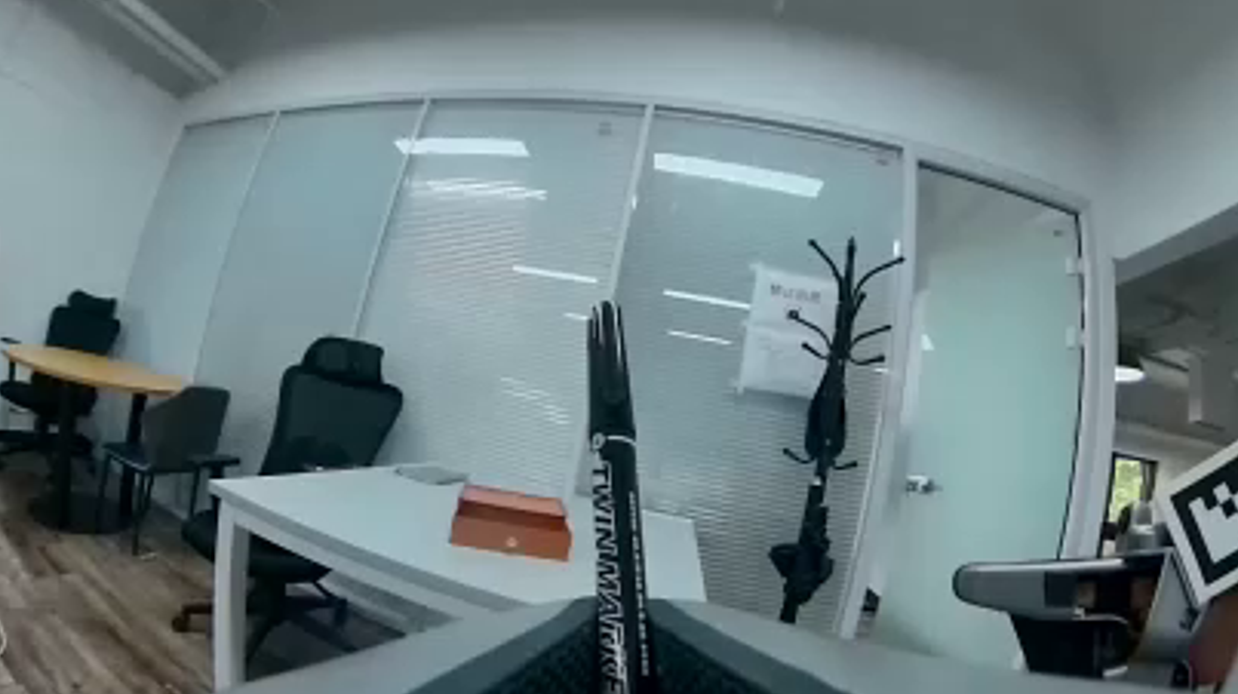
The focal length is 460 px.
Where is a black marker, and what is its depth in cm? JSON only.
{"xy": [628, 683], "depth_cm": 9.4}
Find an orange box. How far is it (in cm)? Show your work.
Position in the image: (496, 508)
Opposite edges: (456, 513), (568, 532)
Size in the image = sqrt((568 - 456)^2 + (532 - 513)^2) = 114 px
Actual size ≈ 25.4 cm
Distance = focal length * actual size / size in the image = 460 * 25.4 / 114 = 102.5 cm
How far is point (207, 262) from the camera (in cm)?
212.8
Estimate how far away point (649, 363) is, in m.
1.745
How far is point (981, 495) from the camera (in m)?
1.572
